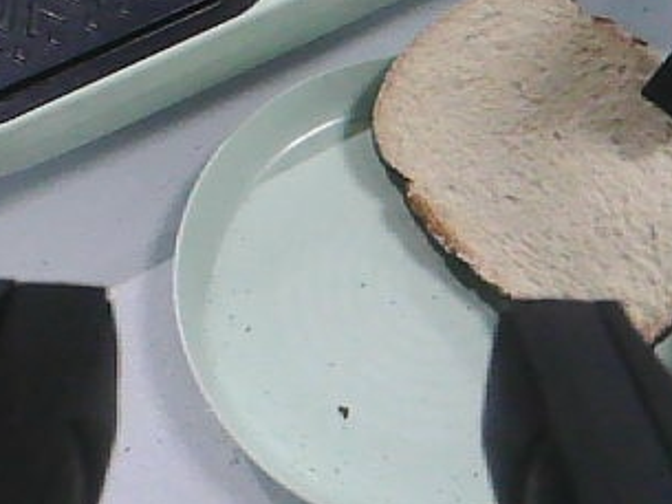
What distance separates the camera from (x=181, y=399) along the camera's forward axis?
14.70 inches

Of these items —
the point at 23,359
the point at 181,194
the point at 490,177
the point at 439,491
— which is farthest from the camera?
the point at 181,194

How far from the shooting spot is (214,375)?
367mm

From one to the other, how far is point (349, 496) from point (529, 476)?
0.854 feet

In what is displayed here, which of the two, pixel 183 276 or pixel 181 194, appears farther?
pixel 181 194

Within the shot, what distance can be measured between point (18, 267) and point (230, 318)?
82 millimetres

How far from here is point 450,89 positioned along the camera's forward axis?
393 millimetres

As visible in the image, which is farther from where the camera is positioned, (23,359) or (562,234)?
(562,234)

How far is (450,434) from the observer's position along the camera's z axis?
0.366 meters

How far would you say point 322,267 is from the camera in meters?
0.394

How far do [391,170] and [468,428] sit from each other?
0.094m

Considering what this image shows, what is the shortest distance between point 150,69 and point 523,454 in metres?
0.290

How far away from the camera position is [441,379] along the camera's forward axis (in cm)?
37.5

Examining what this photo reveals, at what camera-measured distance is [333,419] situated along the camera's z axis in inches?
14.45

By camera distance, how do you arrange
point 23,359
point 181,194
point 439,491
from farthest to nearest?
point 181,194 > point 439,491 > point 23,359

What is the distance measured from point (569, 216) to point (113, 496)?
177mm

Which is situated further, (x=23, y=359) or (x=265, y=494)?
(x=265, y=494)

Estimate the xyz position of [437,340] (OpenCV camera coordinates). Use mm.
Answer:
(35, 30, 382)

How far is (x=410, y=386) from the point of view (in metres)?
0.373

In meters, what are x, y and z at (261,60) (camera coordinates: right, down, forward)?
(-0.029, -0.073, 0.406)

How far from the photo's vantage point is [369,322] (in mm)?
384

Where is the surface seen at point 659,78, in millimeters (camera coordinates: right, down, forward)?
(107, -58, 357)
